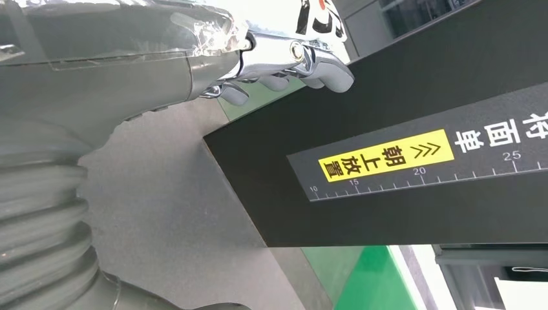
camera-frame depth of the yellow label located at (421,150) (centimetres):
15.9
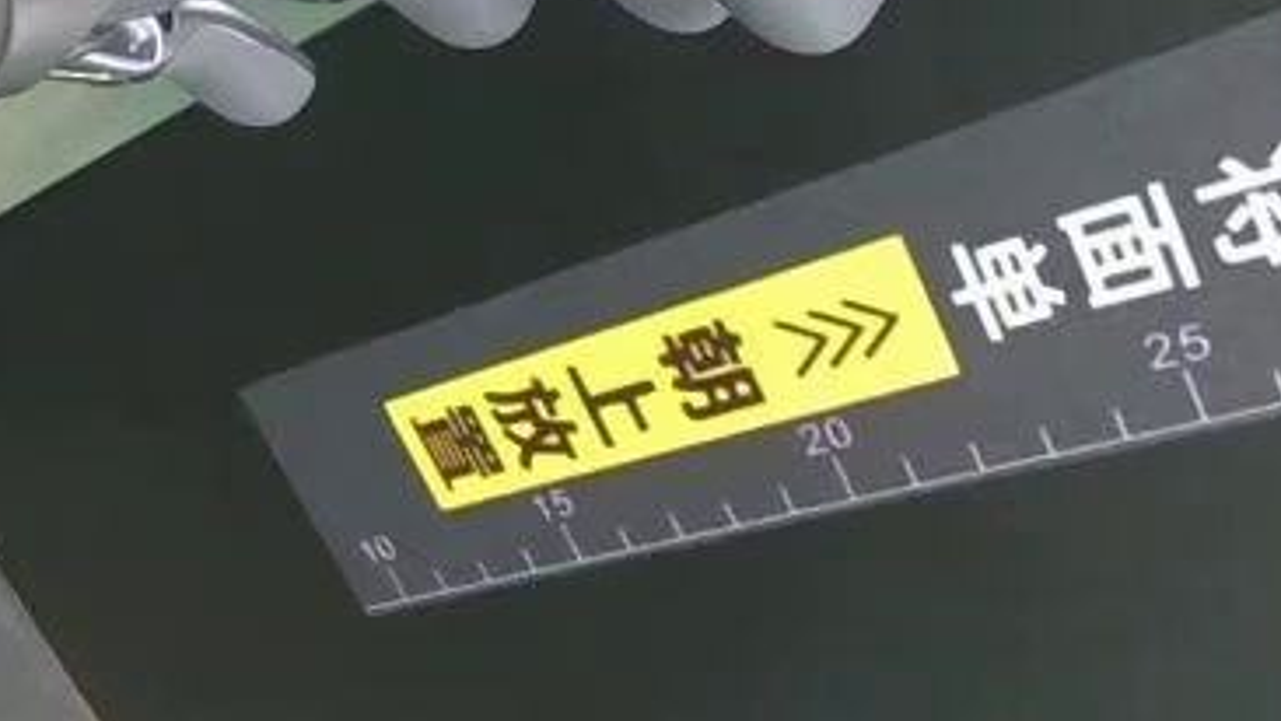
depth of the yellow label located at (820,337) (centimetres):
18.6
